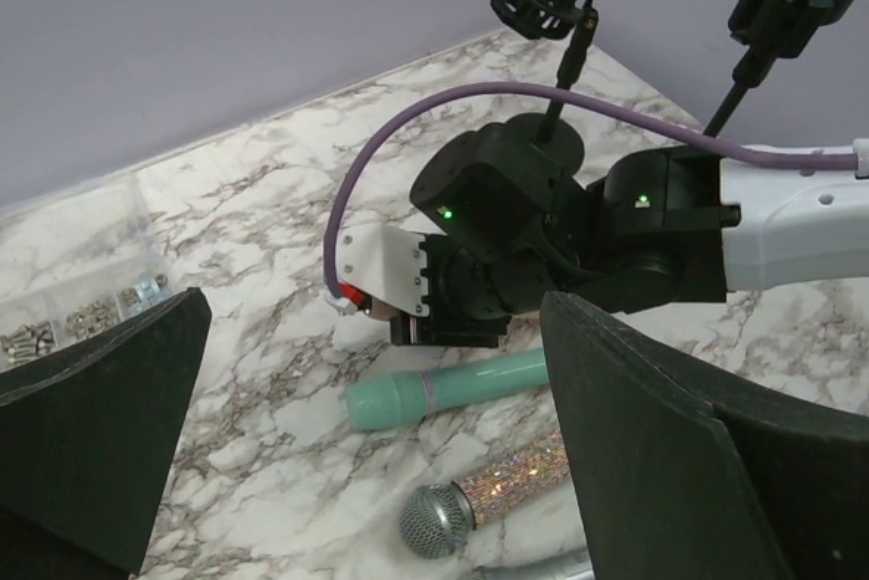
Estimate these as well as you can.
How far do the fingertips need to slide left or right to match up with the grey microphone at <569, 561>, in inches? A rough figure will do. Right: 5 in
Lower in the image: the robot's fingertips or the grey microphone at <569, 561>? The grey microphone at <569, 561>
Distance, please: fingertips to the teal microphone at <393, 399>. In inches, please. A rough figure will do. About 13 in
